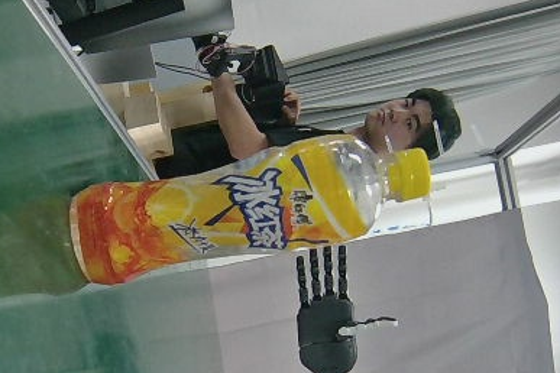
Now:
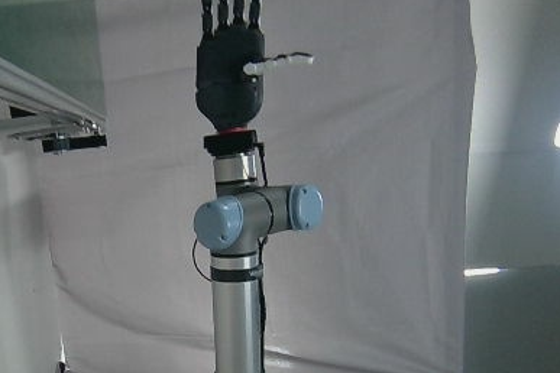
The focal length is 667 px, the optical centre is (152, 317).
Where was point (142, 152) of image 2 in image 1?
out of view
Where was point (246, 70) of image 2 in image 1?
[341, 332]
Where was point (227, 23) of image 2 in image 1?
[321, 295]
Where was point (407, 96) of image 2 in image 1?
[487, 332]
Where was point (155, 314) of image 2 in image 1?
out of view
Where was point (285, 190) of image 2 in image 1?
out of view
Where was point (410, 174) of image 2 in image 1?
out of view
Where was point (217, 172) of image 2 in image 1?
out of view
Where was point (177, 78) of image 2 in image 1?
[277, 329]
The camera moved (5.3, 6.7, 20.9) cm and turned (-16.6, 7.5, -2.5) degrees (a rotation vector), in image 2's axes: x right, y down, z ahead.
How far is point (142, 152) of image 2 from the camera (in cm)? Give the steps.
In image 1: out of view, so can't triangulate
Depth ≈ 148.0 cm
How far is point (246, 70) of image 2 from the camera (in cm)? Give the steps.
In image 1: (341, 332)
Lens distortion: small
Corrected for the turn = (341, 332) rotated by (16.6, -7.5, 2.5) degrees = (257, 143)
Shift in y = 143 - 70 = 73 px
Pixels from centre = 143 - 317 = -174 px
Depth = (focal length * move down - pixels from centre * move ahead) / shift = (667 * 6.7 - (-174) * 20.9) / 73 = (4468.9 - (-3636.6)) / 73 = 8105.5 / 73 = 111.0 cm
